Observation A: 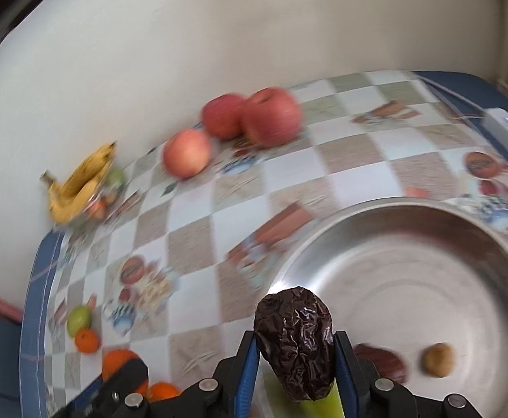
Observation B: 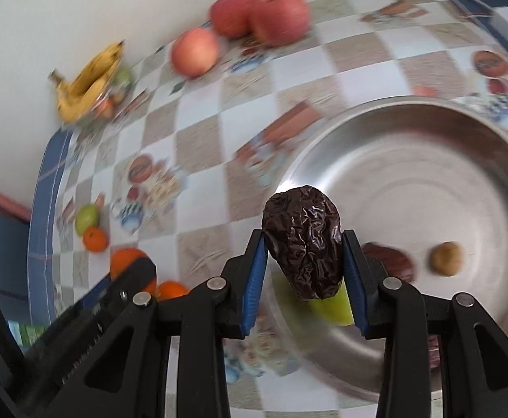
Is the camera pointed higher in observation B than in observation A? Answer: No
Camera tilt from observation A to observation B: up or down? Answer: Down
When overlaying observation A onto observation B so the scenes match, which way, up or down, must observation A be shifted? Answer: Up
